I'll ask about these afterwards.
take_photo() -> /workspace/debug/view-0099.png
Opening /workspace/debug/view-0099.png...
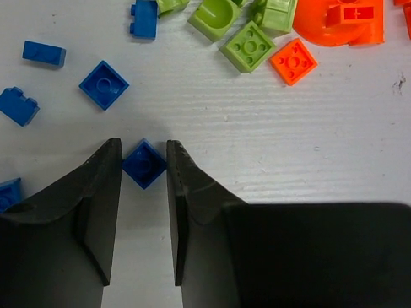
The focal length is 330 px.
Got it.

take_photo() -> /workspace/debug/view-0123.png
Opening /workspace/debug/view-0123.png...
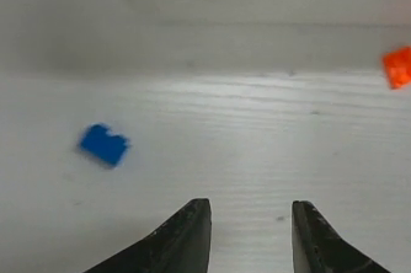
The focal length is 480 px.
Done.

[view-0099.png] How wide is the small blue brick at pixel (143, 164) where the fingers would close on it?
17 mm
